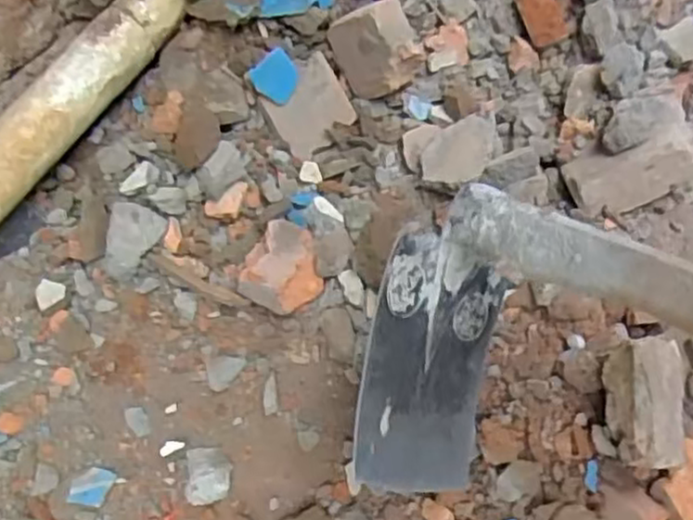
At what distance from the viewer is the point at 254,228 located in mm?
919

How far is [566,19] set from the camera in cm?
95.7

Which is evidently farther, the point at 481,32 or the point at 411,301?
the point at 481,32

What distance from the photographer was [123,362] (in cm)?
83.4

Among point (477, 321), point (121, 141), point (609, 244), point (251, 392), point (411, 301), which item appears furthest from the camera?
point (121, 141)

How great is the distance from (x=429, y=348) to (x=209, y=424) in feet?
0.988

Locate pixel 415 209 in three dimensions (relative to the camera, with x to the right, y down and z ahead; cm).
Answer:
(8.8, -6.4, 91.7)

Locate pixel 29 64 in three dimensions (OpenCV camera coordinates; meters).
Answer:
(-0.372, -0.228, 0.833)

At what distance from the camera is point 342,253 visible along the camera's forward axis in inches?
34.37

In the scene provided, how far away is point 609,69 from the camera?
86.4 cm

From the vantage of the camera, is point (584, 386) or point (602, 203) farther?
point (602, 203)

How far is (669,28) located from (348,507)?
720 mm

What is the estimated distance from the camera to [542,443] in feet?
2.335

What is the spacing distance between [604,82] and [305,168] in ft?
1.234

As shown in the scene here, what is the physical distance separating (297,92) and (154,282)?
308 millimetres

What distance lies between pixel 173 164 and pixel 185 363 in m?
0.263

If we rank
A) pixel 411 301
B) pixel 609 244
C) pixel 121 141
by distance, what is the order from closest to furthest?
pixel 609 244 < pixel 411 301 < pixel 121 141

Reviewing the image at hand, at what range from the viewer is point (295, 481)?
78.7 cm

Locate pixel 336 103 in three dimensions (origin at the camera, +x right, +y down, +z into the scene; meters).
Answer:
(-0.014, -0.206, 0.948)

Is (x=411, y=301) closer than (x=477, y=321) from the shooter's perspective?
Yes

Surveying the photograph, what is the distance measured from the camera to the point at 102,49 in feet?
2.711

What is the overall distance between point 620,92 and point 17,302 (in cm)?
75.7

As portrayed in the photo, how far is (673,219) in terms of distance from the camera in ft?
2.883
